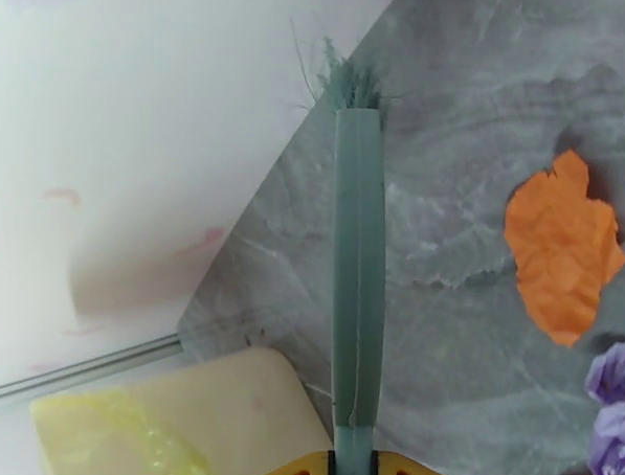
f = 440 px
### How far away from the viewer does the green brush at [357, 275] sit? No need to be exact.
about 0.08 metres

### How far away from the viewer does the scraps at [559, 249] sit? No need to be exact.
about 0.19 metres

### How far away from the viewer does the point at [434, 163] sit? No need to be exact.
about 0.25 metres

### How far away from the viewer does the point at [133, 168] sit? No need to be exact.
about 0.31 metres

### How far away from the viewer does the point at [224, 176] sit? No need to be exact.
about 0.38 metres

